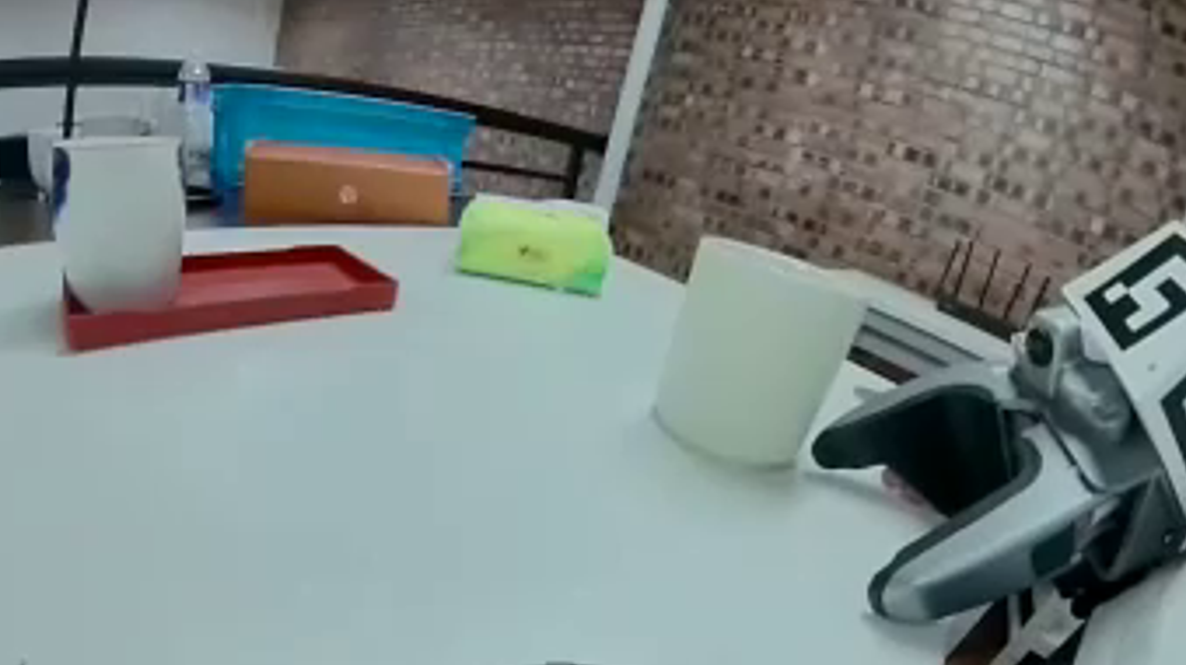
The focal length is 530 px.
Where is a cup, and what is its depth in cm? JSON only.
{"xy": [764, 330], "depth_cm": 22.9}
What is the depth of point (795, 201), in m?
1.94
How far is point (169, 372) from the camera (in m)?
0.22
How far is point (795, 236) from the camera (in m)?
1.97
